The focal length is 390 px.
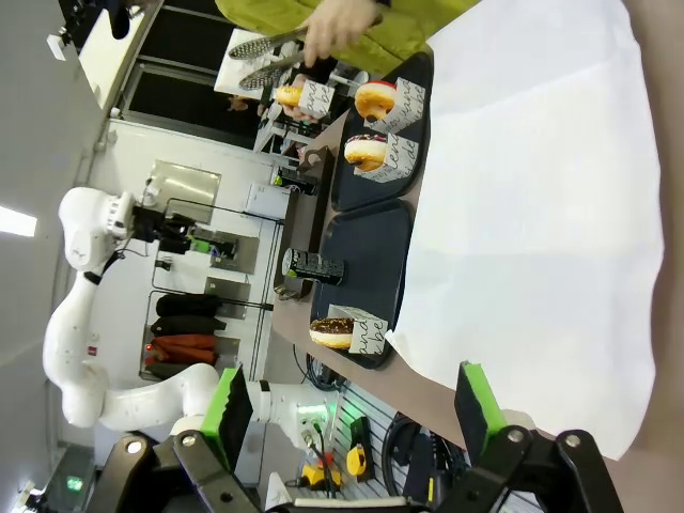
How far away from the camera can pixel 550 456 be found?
0.089m

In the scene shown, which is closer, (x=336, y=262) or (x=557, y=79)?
(x=557, y=79)

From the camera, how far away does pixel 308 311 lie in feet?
2.909

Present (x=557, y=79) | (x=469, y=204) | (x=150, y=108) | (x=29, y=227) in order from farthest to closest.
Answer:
(x=150, y=108) → (x=29, y=227) → (x=469, y=204) → (x=557, y=79)

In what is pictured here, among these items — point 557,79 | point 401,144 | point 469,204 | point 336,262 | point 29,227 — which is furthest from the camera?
point 29,227

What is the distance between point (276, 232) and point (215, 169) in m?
0.958

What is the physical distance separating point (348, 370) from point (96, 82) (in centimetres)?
385.3

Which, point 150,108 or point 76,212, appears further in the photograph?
point 150,108

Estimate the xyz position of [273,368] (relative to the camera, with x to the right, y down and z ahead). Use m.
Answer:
(-0.707, 1.115, 4.237)

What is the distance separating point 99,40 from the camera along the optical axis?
292.1cm

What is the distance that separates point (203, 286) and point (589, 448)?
4.173 meters

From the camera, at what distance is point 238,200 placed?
13.266 feet

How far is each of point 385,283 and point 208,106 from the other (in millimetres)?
3993

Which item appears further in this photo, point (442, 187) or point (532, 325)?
point (442, 187)

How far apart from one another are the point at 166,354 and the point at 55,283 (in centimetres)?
139.2

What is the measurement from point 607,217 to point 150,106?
4.374 m

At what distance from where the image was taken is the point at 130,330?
373.4 centimetres

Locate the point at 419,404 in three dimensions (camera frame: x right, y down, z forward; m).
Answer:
(0.103, 0.168, 0.457)

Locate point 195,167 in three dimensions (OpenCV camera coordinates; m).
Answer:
(-1.494, -1.073, 3.857)

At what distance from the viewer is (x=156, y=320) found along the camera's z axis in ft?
12.552

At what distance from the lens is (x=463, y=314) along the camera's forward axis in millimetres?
396

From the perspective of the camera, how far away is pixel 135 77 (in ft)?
11.519

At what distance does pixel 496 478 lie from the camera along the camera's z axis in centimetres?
7.9
